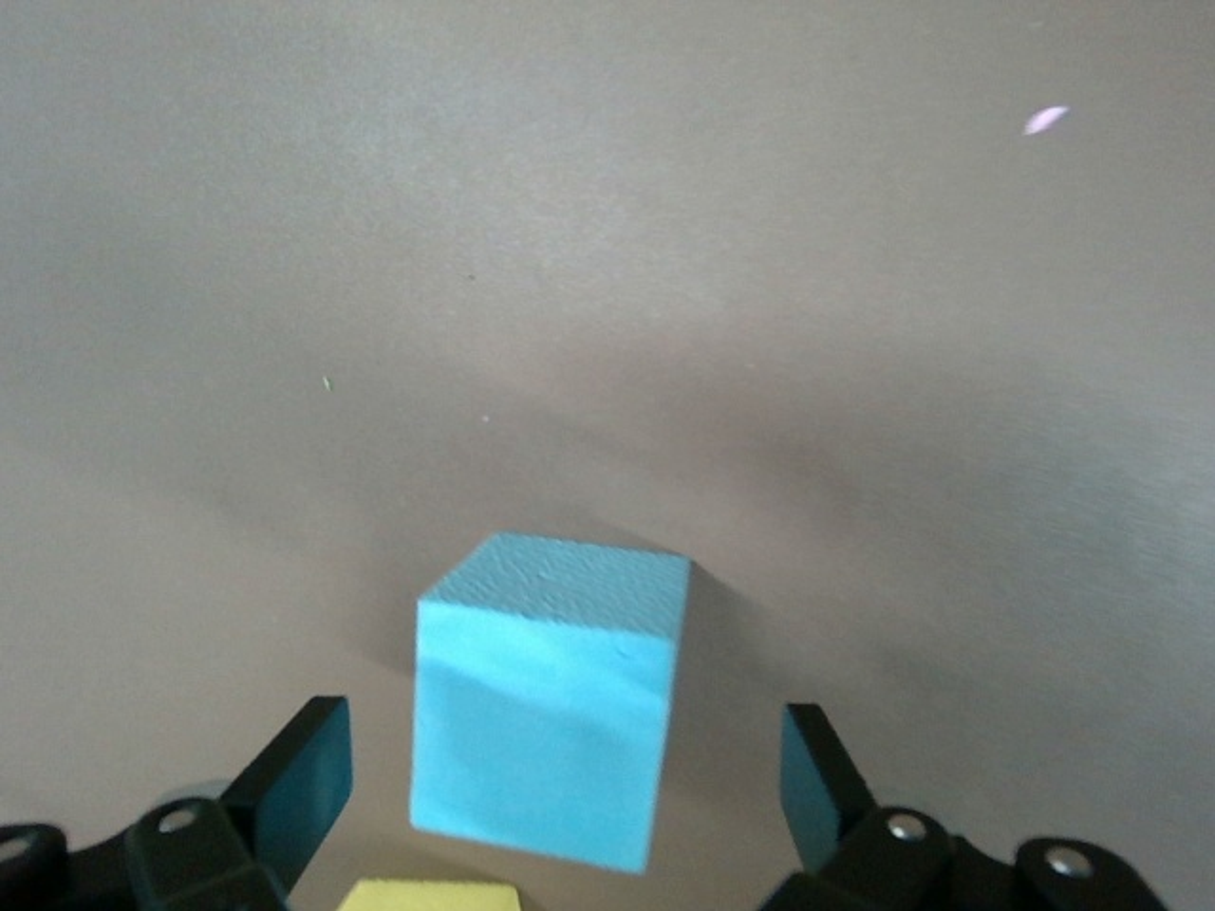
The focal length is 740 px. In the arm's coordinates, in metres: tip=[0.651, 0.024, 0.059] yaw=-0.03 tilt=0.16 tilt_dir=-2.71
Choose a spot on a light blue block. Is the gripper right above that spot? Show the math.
Light blue block: at (545, 636)
Where the gripper would land: (567, 740)
Gap right in the picture ≈ -0.004 m
Gap up in the picture ≈ 0.024 m
Picture right, in the arm's axes = (cos(yaw), sin(yaw)) = (cos(-0.03), sin(-0.03)) = (1.000, -0.030)
Picture up, in the arm's axes = (-sin(yaw), cos(yaw)) = (0.030, 1.000)
Move = gap right · picture right + gap up · picture up = -0.004 · (1.000, -0.030) + 0.024 · (0.030, 1.000) = (-0.003, 0.024) m
Target = tip + move = (0.651, 0.024) + (-0.003, 0.024) = (0.648, 0.048) m
Length of the move = √((-0.003)² + 0.024²) = 0.024 m
Lined up (within 0.02 m)? 0.024 ≥ 0.02, so no
